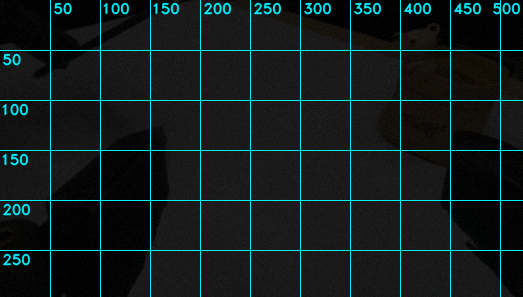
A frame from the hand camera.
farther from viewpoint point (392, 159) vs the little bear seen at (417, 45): Point (392, 159)
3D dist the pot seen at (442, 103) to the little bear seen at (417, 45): 0.05 meters
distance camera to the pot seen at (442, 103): 0.26 meters
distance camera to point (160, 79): 0.42 meters
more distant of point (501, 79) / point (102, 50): Point (102, 50)
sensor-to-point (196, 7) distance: 0.64 meters
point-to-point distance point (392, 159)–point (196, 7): 0.49 meters
